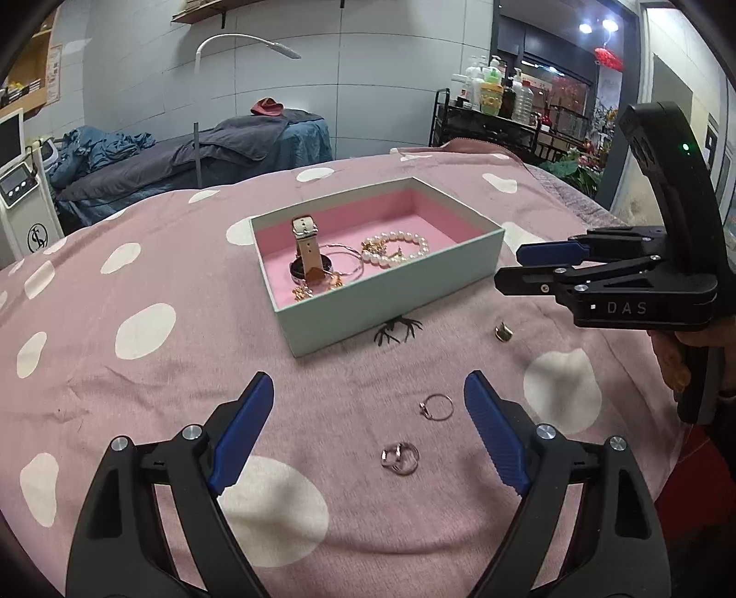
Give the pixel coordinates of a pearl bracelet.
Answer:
[405, 249]

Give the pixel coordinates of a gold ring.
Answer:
[504,332]

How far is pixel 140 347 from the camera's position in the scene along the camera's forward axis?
17.6 centimetres

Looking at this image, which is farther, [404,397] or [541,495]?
[404,397]

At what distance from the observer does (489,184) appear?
40.8 cm

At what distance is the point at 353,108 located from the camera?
1.199m

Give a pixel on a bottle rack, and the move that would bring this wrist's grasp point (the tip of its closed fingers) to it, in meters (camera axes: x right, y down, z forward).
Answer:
[483,123], offset (0.393, -0.621, 0.640)

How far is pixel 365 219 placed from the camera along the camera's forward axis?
324 millimetres

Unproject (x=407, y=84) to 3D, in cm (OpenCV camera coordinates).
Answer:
(19.6, -103.2, 108.4)

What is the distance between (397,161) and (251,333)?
43.2cm

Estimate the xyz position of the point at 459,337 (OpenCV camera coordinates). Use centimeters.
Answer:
(6.8, 3.0, 20.0)

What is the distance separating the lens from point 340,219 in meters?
0.310

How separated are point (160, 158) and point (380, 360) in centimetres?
110.1

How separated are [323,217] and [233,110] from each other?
4.932ft

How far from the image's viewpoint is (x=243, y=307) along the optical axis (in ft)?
0.742

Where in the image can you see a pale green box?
[396,299]

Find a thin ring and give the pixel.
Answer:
(437, 407)

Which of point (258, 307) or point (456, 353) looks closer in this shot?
point (456, 353)

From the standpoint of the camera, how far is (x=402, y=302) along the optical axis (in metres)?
0.212

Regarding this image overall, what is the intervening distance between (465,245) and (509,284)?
0.183ft

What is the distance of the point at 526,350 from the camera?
7.23 inches

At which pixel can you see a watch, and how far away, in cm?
[307, 251], 22.8 cm

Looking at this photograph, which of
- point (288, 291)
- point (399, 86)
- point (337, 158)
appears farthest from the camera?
point (337, 158)
